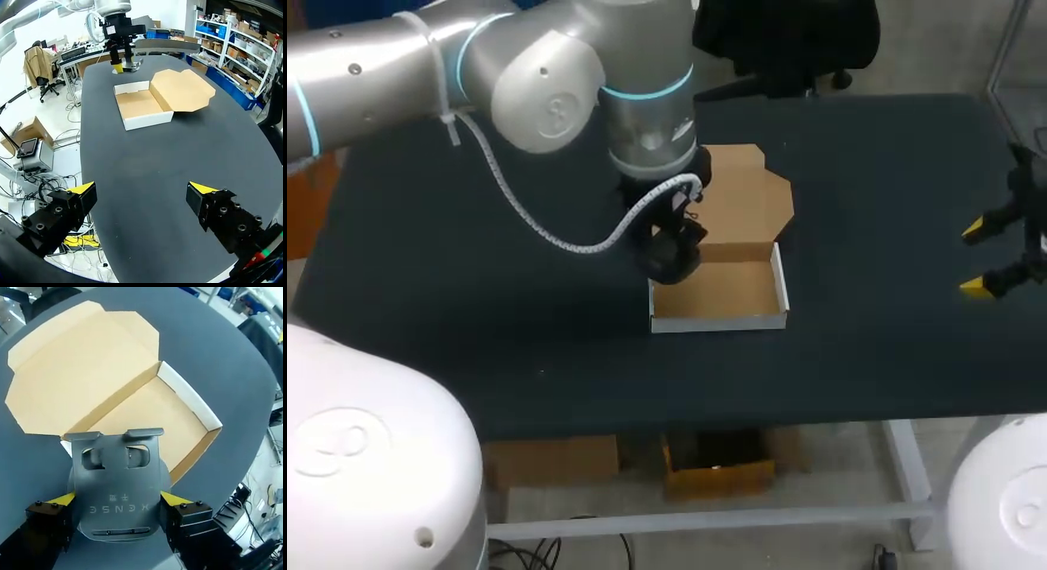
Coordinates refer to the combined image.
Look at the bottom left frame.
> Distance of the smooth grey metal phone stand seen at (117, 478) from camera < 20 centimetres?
Yes.
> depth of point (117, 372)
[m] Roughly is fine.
0.20 metres.
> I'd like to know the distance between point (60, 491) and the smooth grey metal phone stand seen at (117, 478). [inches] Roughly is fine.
7 inches.
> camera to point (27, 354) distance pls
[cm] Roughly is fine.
15 centimetres.
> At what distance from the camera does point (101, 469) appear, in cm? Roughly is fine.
10 centimetres.
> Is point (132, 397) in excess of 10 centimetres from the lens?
Yes.
